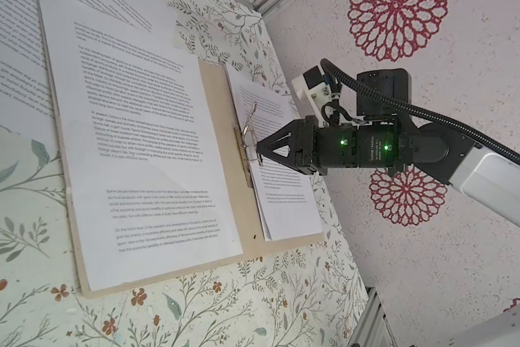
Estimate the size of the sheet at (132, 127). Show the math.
Actual size ≈ 29.9 cm
Endpoints: (107, 15), (166, 272)
Apparent size = √((166 − 107)² + (272 − 15)²) = 264 px
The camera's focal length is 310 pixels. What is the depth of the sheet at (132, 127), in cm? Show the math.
Distance = focal length × actual size ÷ apparent size = 310 × 29.9 ÷ 264 = 35.1 cm
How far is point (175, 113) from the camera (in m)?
0.423
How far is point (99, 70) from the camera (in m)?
0.349
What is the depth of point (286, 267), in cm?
52.7
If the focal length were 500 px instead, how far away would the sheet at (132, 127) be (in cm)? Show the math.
Distance = focal length × actual size ÷ apparent size = 500 × 29.9 ÷ 264 = 56.6 cm
